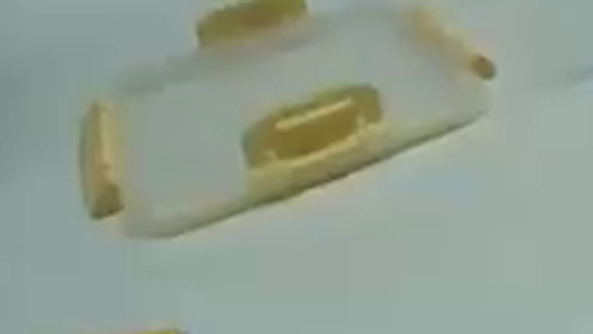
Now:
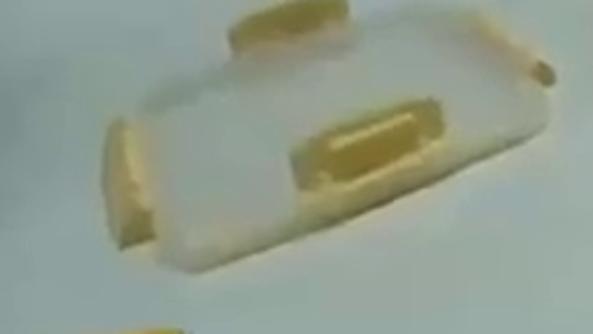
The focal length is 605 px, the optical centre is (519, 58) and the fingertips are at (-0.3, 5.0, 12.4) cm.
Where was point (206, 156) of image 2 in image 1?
[171, 138]
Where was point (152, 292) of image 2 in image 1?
[121, 259]
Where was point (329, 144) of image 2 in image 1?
[275, 125]
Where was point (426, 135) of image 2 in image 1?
[364, 118]
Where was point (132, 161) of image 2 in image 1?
[106, 142]
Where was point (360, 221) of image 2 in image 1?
[307, 196]
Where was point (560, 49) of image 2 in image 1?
[502, 44]
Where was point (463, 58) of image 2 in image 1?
[406, 51]
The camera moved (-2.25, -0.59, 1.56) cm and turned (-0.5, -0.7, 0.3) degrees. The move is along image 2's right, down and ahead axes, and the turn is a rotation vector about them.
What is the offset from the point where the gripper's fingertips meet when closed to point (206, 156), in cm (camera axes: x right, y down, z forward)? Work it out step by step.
Same point in image 1: (171, 138)
Lens distortion: too large to triangulate
Estimated depth ≈ 22.7 cm
Right of the camera ≈ -13.1 cm
Down from the camera ≈ 4.1 cm
Offset = (right, down, depth) - fingertips = (-13.1, 4.1, 22.7) - (-0.3, 5.0, 12.4) = (-12.8, -0.9, 10.3) cm
Between the fingers? no
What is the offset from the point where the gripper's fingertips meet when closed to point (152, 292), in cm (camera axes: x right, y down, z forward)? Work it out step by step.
Same point in image 1: (121, 259)
Lens distortion: large, but it mostly cancels out here
Corrected for the turn = (121, 259) rotated by (0.5, 0.7, -0.3) degrees = (134, 254)
Parallax in y = 254 - 292 = -38 px
Pixels from centre = 254 - 58 = 196 px
Depth = (focal length × move down - pixels from centre × move ahead) / parallax = (605 × (-0.59) - 196 × 1.56) / (-38) = (-356.95 - 305.76) / (-38) = -662.71 / (-38) = 17.4 cm
Right of the camera ≈ -13.0 cm
Down from the camera ≈ 8.3 cm
Offset = (right, down, depth) - fingertips = (-13.0, 8.3, 17.4) - (-0.3, 5.0, 12.4) = (-12.7, 3.3, 5.0) cm
Between the fingers? no
